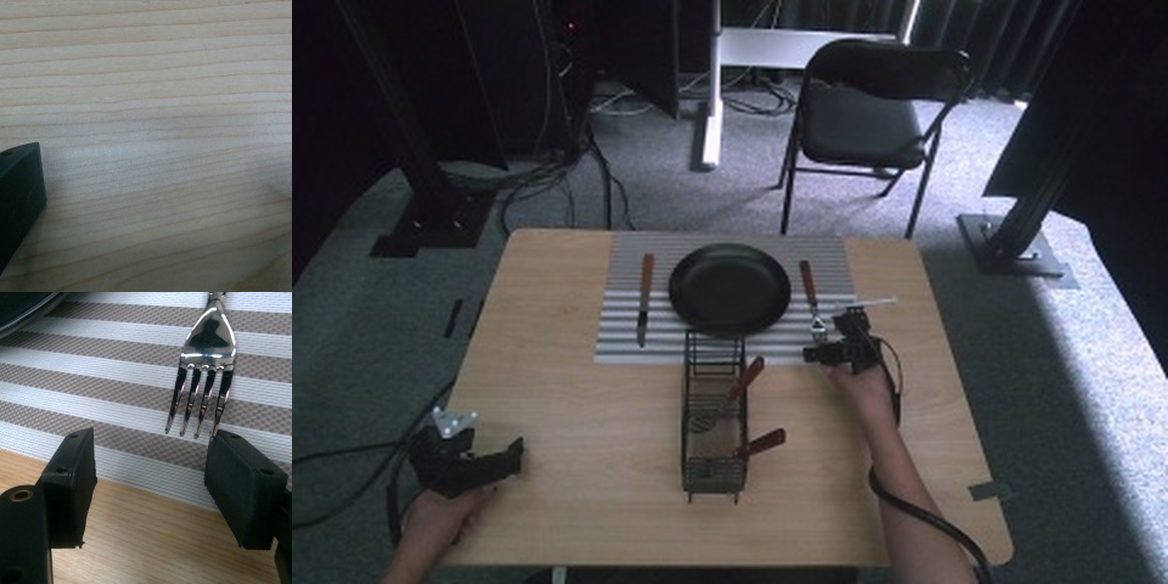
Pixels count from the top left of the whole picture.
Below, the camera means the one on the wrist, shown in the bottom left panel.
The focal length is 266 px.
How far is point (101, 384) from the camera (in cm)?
13.5
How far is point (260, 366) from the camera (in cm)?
11.5
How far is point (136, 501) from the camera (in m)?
0.12
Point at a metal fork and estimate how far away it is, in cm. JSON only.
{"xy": [203, 370], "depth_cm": 11.6}
